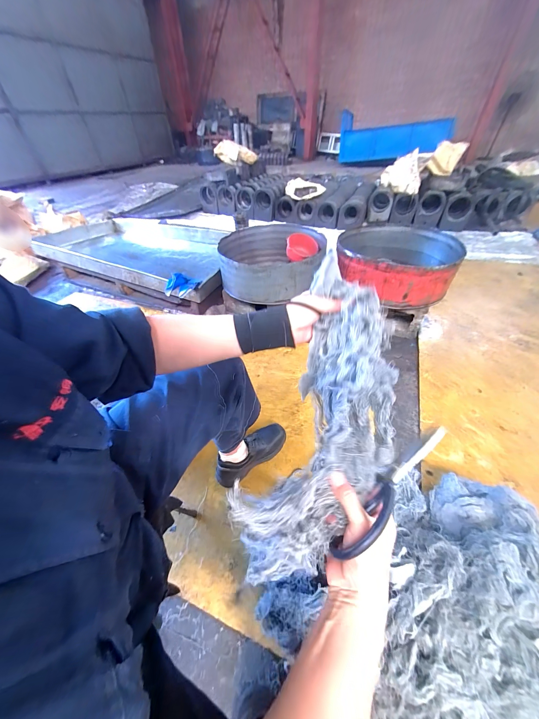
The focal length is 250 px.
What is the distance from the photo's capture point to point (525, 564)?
0.52m

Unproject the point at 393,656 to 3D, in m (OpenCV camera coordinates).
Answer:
(0.219, 0.525, 0.442)

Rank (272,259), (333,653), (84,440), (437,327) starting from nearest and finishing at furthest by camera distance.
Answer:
(333,653) < (84,440) < (437,327) < (272,259)

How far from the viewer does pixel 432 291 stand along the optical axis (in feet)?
3.45

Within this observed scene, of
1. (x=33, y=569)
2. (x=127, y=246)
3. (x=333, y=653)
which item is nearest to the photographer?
(x=33, y=569)

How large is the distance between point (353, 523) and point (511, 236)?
2.65m

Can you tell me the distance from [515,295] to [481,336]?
511 millimetres

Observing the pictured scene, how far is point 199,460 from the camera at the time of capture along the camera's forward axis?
85.0cm

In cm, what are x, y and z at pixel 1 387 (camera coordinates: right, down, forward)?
(-20.0, 2.1, 18.6)

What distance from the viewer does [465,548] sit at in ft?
1.80

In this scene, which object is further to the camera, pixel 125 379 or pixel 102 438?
pixel 125 379

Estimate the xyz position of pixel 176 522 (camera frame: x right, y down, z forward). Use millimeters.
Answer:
(-267, 471, 722)

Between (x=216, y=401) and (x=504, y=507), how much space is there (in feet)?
2.35

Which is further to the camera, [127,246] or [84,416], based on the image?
[127,246]

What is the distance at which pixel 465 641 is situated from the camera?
0.47m

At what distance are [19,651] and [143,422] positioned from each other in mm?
319

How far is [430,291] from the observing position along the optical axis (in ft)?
3.44

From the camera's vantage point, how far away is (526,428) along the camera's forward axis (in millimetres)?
888

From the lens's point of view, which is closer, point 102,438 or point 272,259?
point 102,438

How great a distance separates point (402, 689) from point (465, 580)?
221mm

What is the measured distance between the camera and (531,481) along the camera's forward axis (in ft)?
2.52

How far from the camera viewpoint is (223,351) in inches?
14.75

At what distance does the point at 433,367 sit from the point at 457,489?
565mm
